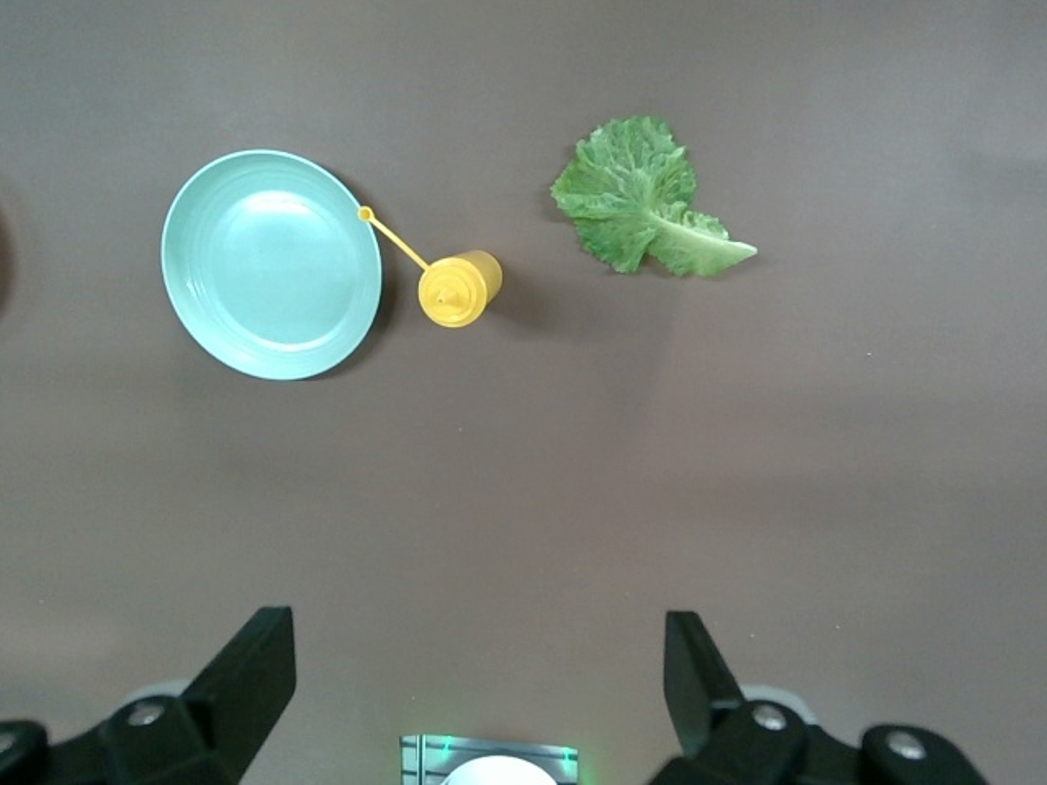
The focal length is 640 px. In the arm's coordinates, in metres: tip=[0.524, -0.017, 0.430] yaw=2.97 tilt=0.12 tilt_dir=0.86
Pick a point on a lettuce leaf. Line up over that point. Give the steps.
Lettuce leaf: pixel (627, 187)
Spot straight below the gripper: (541, 356)
Gap right in the picture: about 0.074 m
Gap up in the picture: about 0.146 m
Picture right, in the arm's axes = (cos(yaw), sin(yaw)) = (cos(2.97), sin(2.97)) = (-0.985, 0.171)
Picture up, in the arm's axes = (-sin(yaw), cos(yaw)) = (-0.171, -0.985)
Move = gap right * picture right + gap up * picture up = 0.074 * (-0.985, 0.171) + 0.146 * (-0.171, -0.985) = (-0.098, -0.131) m
Target = tip + move = (0.524, -0.017) + (-0.098, -0.131) = (0.426, -0.148) m
Length of the move = sqrt((-0.098)^2 + (-0.131)^2) = 0.164 m
Lined up before moving (within 0.02 m)? 0.164 >= 0.02, so no
